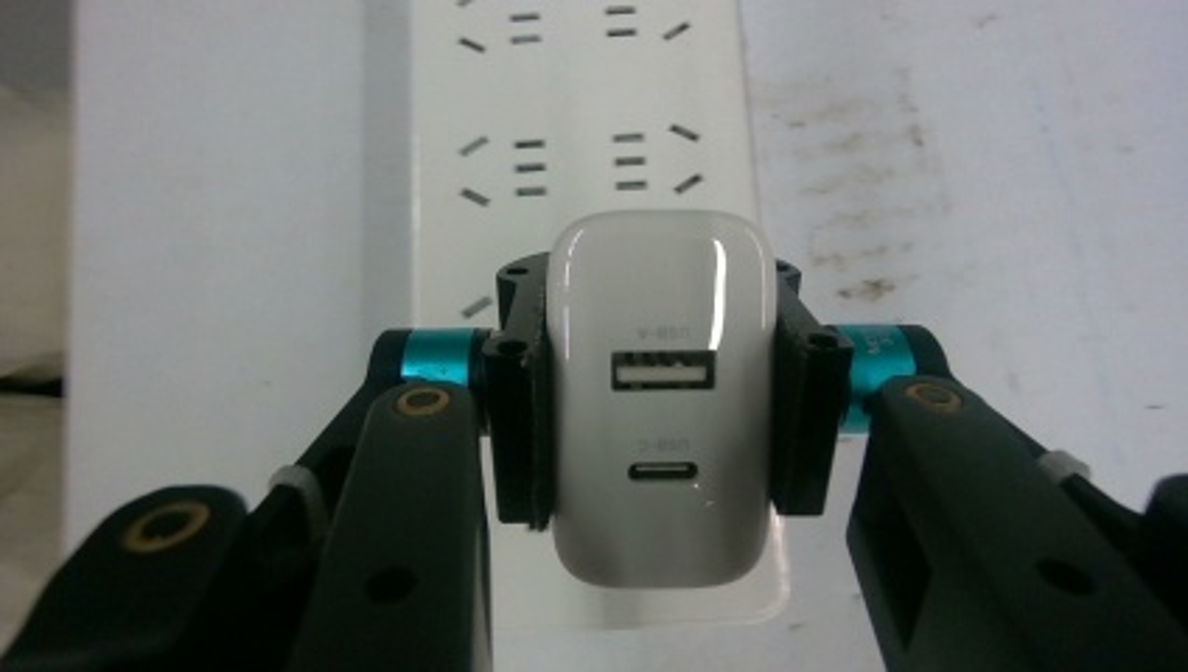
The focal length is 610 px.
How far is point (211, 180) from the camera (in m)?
0.187
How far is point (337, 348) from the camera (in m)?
0.179
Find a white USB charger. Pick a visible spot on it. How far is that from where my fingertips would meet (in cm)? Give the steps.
Where the fingertips would meet: pixel (641, 370), depth ≈ 11.2 cm
White USB charger: pixel (665, 393), depth ≈ 9.2 cm
Forward = object depth - fingertip depth = 9.2 - 11.2 = -2.0 cm
Right of the fingertips ≈ 0.2 cm
Down from the fingertips ≈ 0.2 cm
Straight-line distance = √(forward² + right² + down²) = √((-2.0)² + 0.2² + 0.2²) = 2.0 cm
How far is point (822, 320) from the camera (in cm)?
17.6
